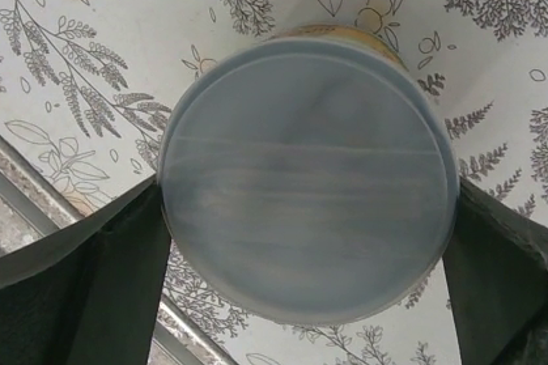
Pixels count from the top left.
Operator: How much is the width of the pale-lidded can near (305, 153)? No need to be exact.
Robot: Roughly 7 cm.
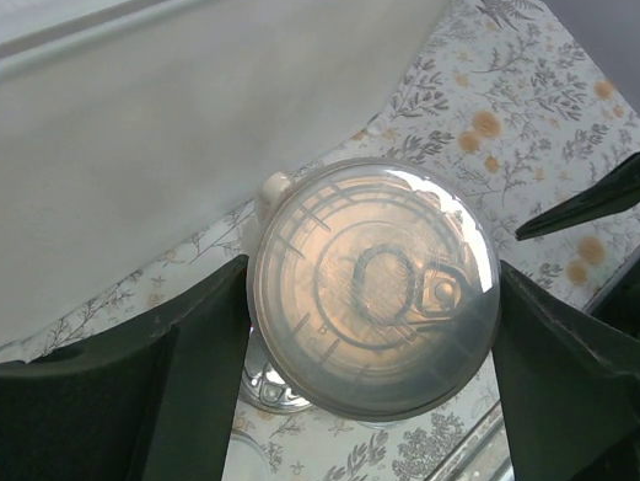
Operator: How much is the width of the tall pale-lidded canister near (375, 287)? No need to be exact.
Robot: Roughly 6 cm.
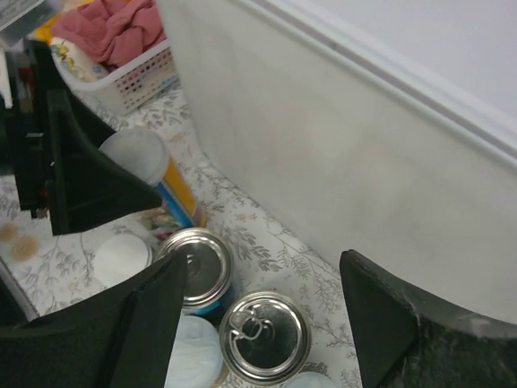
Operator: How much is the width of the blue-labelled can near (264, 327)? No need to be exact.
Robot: Roughly 8 cm.
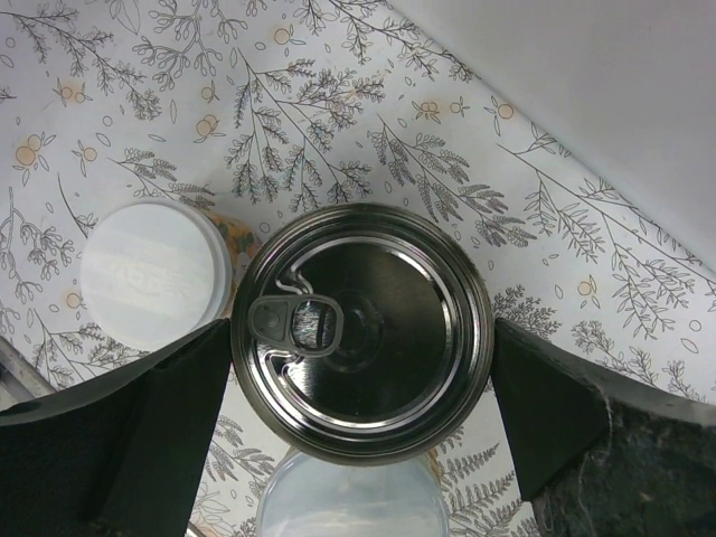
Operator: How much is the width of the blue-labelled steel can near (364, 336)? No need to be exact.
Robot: Roughly 8 cm.
